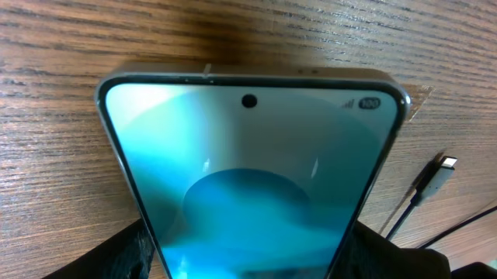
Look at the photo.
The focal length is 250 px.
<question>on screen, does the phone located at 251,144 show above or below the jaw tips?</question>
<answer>above</answer>
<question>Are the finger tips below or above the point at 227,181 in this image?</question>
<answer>below</answer>
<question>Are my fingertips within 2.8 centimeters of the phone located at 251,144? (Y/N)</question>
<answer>N</answer>
